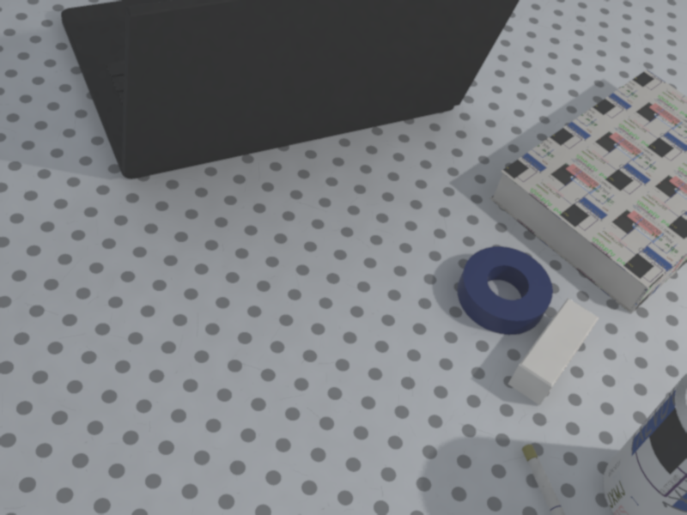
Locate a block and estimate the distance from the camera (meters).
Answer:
(553, 351), 0.643 meters

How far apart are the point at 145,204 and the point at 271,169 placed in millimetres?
107

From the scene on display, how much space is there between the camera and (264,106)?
2.283ft

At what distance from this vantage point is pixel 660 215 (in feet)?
2.403

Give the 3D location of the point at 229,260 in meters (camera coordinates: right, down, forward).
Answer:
(-0.085, 0.002, 0.686)

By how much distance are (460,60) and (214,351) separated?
312 millimetres

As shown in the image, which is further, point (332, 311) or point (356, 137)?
point (356, 137)

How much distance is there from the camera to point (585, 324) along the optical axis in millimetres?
662

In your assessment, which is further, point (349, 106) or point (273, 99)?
point (349, 106)

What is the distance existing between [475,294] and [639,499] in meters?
0.184

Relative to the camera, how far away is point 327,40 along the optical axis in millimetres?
649

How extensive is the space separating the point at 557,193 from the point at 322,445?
0.283 metres

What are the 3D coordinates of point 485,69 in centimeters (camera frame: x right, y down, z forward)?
(13.4, -17.8, 86.6)

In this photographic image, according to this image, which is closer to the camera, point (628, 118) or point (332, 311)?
point (332, 311)

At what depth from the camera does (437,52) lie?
722mm

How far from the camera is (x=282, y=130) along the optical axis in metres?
0.738

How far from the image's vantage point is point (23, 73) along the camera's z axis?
0.774 meters

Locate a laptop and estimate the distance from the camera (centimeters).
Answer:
(270,70), 65.6 centimeters

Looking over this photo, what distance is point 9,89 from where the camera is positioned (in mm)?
760
